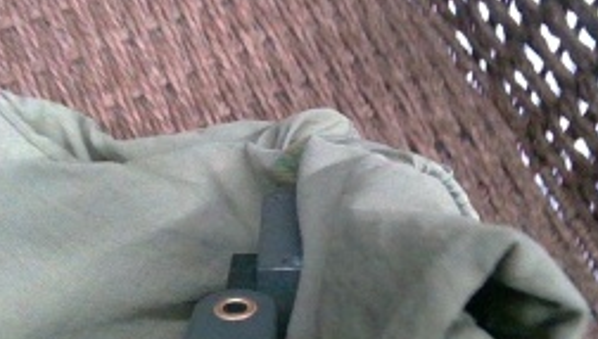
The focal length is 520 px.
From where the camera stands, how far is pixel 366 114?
8.46 inches

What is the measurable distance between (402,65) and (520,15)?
51mm

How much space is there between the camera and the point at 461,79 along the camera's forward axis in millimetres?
225

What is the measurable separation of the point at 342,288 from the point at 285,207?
0.04m

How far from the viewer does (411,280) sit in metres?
0.06

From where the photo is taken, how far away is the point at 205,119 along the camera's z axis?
20.9 centimetres

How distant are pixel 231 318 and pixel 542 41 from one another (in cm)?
16.3

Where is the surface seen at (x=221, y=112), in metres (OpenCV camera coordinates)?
(-0.032, -0.023, 0.211)

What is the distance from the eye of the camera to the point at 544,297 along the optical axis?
64mm

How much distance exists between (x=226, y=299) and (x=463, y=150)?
0.16 m

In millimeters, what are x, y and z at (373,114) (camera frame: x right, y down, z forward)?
(31, -23, 215)

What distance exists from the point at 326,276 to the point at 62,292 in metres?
0.08

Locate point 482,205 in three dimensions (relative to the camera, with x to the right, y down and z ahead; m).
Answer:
(0.072, 0.014, 0.203)

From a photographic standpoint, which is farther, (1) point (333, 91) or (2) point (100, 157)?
(1) point (333, 91)

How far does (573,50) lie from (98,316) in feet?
0.55

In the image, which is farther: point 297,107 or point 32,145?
point 297,107

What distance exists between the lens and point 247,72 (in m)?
0.22

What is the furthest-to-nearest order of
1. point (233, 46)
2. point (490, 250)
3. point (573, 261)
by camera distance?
point (233, 46)
point (573, 261)
point (490, 250)

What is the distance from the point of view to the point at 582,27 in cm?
16.7

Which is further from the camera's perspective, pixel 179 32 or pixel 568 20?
pixel 179 32

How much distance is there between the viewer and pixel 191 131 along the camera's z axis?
0.20 meters

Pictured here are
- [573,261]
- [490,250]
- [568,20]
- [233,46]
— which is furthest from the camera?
[233,46]

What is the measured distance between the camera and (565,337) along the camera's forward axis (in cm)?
6.3
